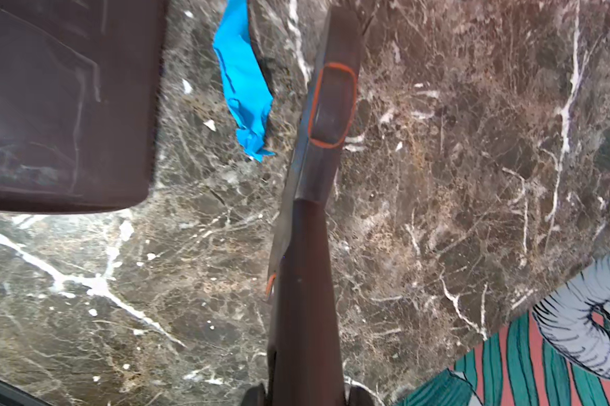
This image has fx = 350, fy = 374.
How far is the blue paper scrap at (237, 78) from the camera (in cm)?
24.5
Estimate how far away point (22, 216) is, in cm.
23.7
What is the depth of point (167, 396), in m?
0.355
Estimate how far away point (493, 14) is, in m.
0.283
